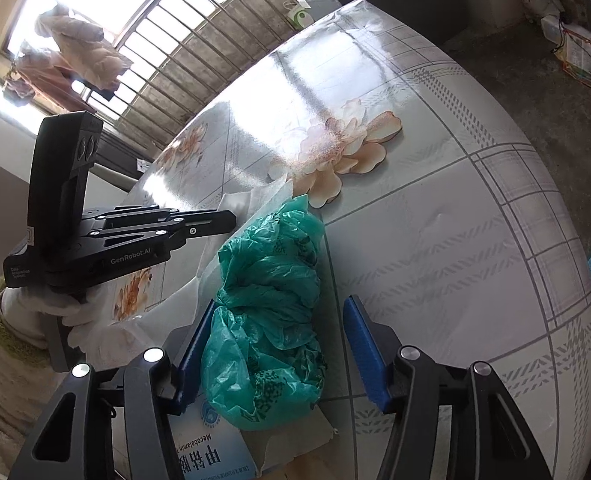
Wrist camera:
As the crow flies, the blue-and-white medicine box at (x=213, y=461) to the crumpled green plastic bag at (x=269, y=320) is 3.6 inches.
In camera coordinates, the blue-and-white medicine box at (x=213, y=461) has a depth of 3.9 inches.
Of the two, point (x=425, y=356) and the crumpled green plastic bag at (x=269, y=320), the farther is the crumpled green plastic bag at (x=269, y=320).
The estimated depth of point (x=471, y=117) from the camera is 4.9 inches.
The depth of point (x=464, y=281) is 4.0 inches.
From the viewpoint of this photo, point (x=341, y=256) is 5.8 inches away.
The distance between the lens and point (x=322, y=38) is 10.6 inches.
